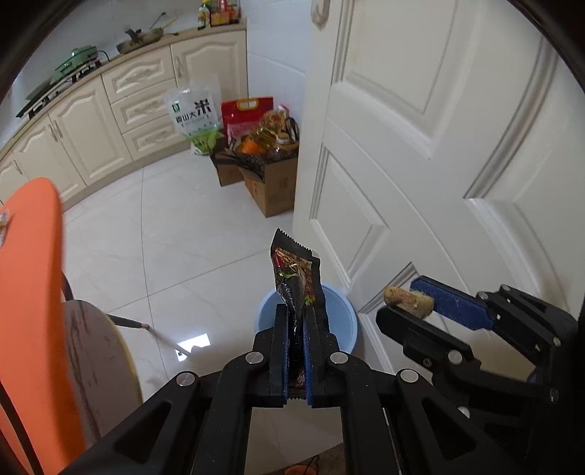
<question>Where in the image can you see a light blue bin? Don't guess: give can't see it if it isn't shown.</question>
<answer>(338, 315)</answer>
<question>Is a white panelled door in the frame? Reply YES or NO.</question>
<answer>YES</answer>
